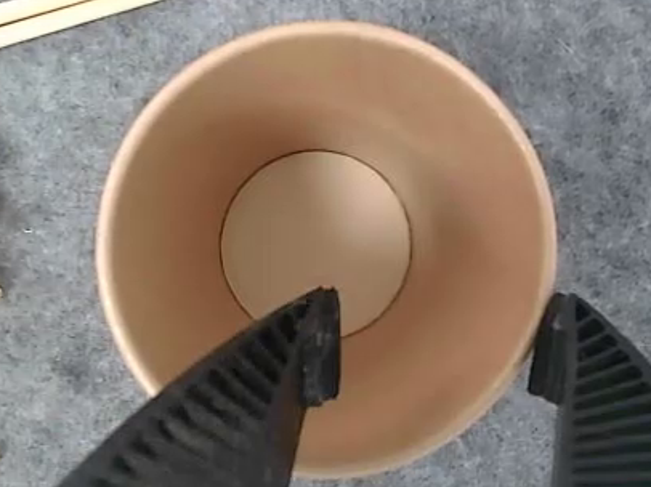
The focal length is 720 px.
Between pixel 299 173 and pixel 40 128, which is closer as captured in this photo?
pixel 299 173

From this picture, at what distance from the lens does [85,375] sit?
22.2 cm

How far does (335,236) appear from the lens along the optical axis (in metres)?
0.195

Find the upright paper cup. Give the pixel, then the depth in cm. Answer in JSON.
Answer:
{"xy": [305, 226], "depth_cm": 19.4}

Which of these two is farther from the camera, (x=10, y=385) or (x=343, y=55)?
(x=10, y=385)

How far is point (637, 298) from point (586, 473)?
15.9 cm

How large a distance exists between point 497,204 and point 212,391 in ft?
0.215

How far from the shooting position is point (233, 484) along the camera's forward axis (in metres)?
0.087

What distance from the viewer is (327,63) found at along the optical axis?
0.412ft

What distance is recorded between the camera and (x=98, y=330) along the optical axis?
0.222m

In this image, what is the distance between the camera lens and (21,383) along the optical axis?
0.221 m

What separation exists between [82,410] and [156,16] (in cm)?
11.9

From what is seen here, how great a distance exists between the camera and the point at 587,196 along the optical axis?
8.96 inches

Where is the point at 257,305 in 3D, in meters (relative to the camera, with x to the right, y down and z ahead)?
(-0.018, 0.016, 0.194)

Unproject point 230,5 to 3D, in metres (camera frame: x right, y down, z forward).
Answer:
(-0.029, -0.074, 0.224)

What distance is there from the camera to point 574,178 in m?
0.228

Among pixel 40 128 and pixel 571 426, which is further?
pixel 40 128

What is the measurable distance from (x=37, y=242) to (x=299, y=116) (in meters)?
0.106
